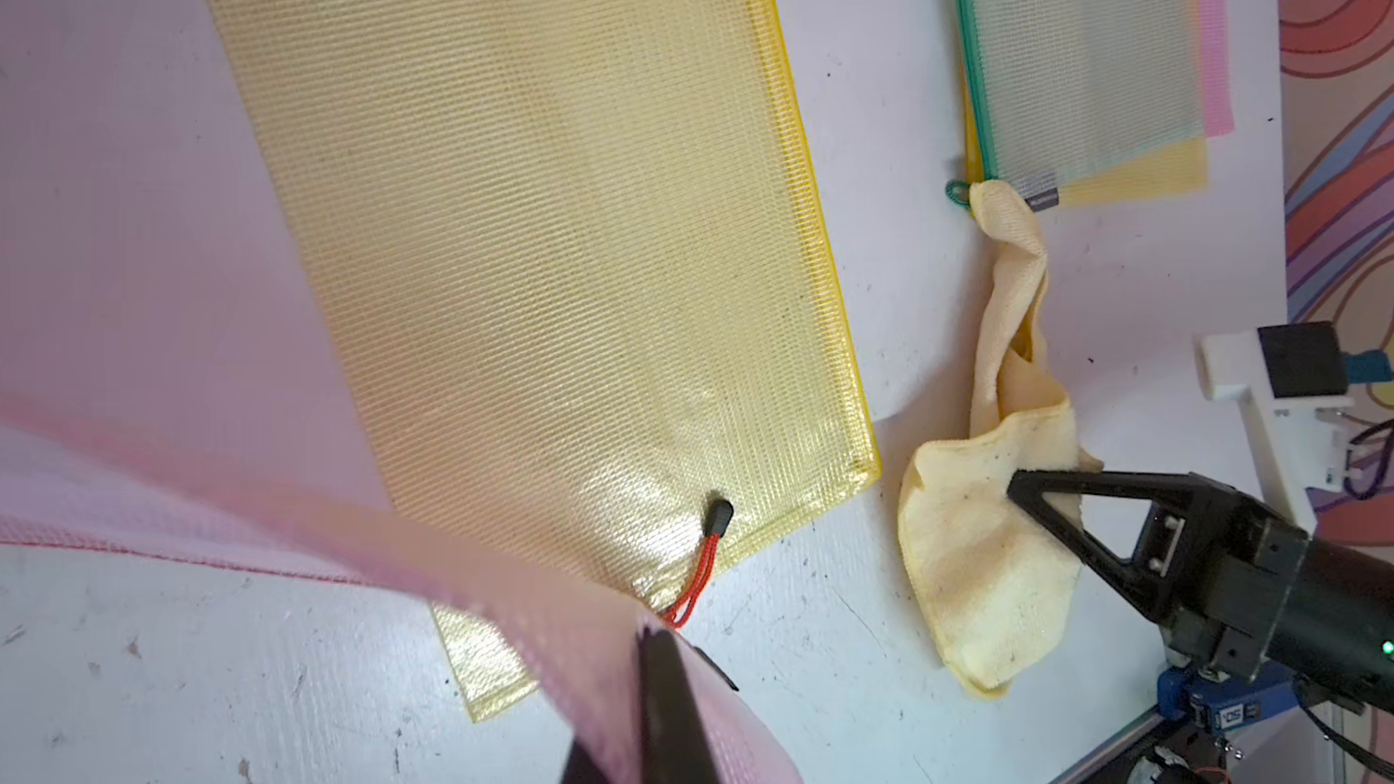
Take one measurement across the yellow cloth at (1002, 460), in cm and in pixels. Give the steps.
True span ≈ 24.0 cm
Endpoints: (962, 684), (1042, 242)
Span in pixels = √((1042 - 962)² + (684 - 242)²) = 449 px
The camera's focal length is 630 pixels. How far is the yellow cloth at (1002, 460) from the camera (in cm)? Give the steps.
Distance from the camera = focal length × true span / span in pixels = 630 × 24.0 / 449 = 33.7 cm
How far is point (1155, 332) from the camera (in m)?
0.450
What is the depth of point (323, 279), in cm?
24.0
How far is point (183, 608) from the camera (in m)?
0.229
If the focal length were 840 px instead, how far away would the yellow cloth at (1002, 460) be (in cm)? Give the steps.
Distance from the camera = focal length × true span / span in pixels = 840 × 24.0 / 449 = 44.9 cm
